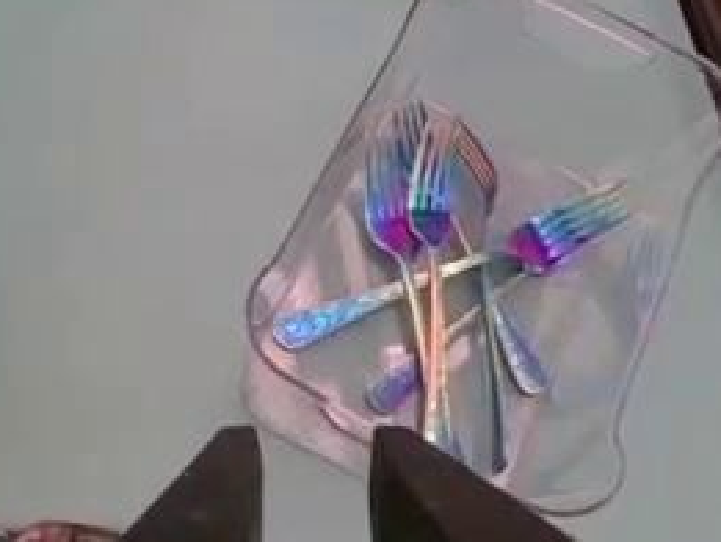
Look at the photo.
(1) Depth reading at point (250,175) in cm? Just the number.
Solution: 51.5
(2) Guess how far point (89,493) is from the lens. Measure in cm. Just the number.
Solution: 41.6
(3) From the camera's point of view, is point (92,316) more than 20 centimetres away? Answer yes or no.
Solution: Yes.
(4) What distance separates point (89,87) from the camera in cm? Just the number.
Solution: 51.5
